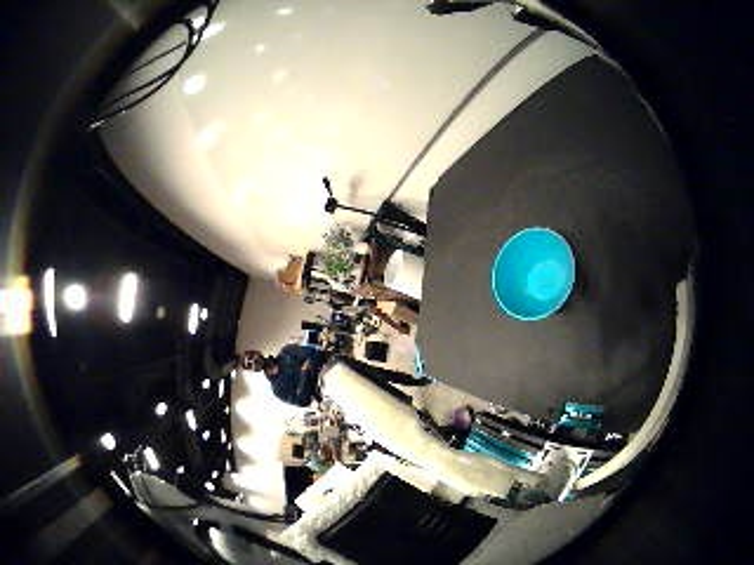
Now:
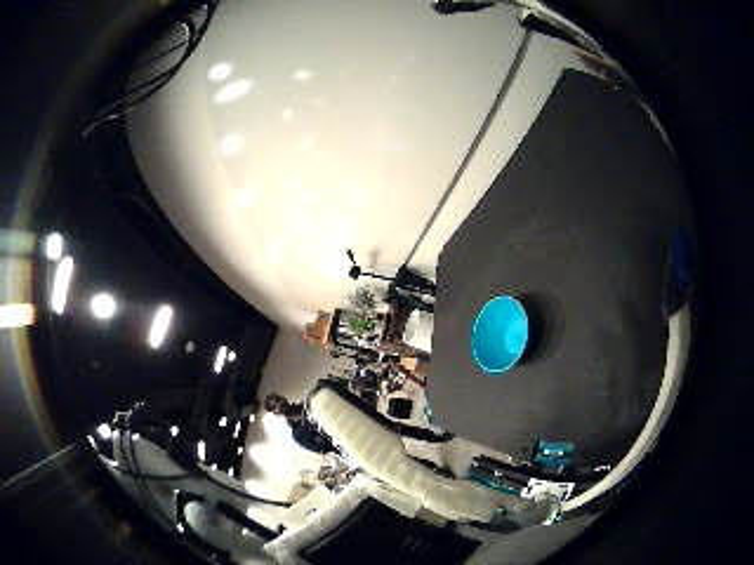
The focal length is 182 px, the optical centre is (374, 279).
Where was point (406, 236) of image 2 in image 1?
[394, 165]
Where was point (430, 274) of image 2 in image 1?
[418, 210]
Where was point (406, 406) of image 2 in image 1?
[382, 349]
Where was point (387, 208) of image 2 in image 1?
[377, 126]
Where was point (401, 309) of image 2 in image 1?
[381, 250]
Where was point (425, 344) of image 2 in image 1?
[409, 287]
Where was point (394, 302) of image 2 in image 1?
[374, 242]
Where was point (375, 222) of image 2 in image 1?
[360, 144]
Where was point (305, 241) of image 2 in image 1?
[272, 171]
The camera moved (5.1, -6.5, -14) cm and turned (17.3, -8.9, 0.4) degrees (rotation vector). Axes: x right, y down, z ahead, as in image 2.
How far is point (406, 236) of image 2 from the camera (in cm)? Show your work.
Match in image 1: (394, 165)
Lens distortion: too large to triangulate
Depth ≈ 110.3 cm
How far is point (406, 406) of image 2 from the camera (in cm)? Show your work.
Match in image 1: (382, 349)
Lens distortion: too large to triangulate
Depth ≈ 258.6 cm
